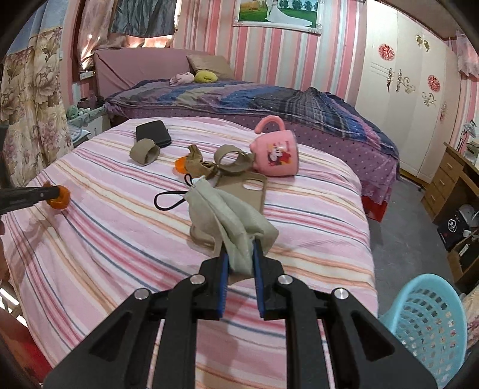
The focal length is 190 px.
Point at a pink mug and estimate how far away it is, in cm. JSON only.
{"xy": [275, 149], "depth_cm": 27.2}
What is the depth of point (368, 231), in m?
0.23
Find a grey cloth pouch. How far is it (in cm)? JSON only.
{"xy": [145, 151], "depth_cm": 30.6}
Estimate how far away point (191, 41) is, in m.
1.97
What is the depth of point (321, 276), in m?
0.17
